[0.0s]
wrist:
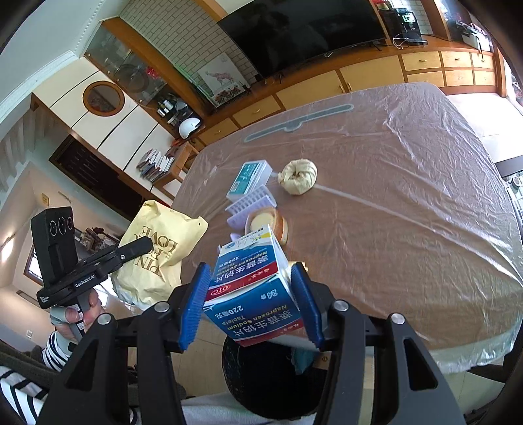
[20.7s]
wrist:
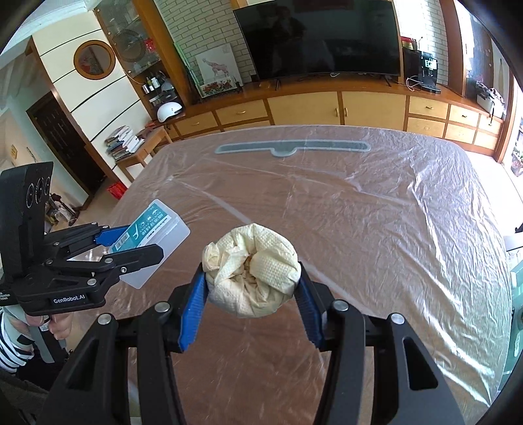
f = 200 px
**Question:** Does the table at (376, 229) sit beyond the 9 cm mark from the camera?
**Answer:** Yes

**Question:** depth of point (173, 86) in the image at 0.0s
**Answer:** Approx. 170.2 cm

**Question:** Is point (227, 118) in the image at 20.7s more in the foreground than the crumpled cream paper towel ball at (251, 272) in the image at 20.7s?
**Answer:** No

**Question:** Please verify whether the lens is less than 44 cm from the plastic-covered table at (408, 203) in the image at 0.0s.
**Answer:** Yes

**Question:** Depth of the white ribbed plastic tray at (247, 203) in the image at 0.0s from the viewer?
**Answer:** Approx. 29.9 cm

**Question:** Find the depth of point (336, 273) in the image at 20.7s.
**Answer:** Approx. 17.1 cm

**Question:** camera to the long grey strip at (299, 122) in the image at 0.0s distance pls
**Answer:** Approx. 39.0 cm

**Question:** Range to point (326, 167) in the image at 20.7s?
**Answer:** Approx. 25.6 cm

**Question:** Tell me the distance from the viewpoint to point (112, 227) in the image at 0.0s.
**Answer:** Approx. 305.8 cm

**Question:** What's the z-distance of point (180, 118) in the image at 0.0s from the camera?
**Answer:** Approx. 211.3 cm

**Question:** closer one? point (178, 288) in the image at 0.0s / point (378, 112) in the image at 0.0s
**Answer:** Point (178, 288) in the image at 0.0s

